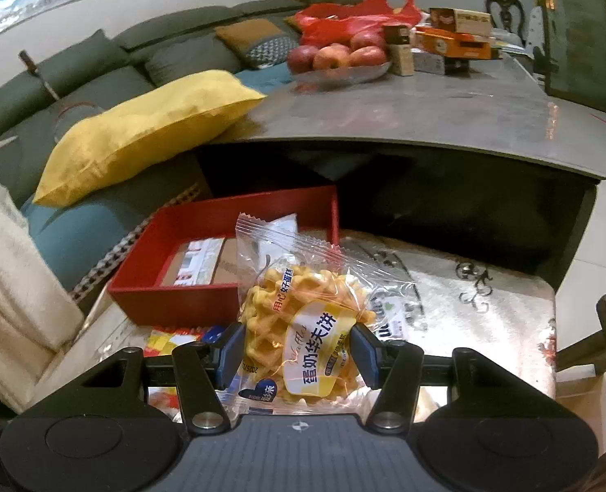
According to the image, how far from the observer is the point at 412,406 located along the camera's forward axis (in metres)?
0.06

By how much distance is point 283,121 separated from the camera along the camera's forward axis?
0.43m

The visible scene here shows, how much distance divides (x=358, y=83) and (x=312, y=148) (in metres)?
0.30

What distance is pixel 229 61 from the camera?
48.04 inches

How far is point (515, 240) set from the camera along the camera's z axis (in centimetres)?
30.7

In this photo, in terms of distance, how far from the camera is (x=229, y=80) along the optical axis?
1.365 ft

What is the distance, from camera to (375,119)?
14.63 inches

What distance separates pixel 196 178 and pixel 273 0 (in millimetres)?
1921

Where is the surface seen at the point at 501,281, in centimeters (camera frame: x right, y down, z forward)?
(24.6, 4.1, 31.7)

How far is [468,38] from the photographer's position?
46.0cm

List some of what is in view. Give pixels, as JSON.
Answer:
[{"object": "clear-wrapped yellow waffle packet", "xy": [305, 323]}]

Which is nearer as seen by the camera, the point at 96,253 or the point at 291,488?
the point at 291,488

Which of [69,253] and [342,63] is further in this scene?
[342,63]

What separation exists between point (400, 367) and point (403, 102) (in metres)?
0.44

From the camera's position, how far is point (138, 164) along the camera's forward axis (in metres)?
0.40

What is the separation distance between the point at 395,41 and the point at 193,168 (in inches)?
20.20

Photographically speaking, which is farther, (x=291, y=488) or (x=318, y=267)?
(x=318, y=267)

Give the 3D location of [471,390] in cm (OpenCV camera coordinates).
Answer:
(4.2, 3.5, 6.1)
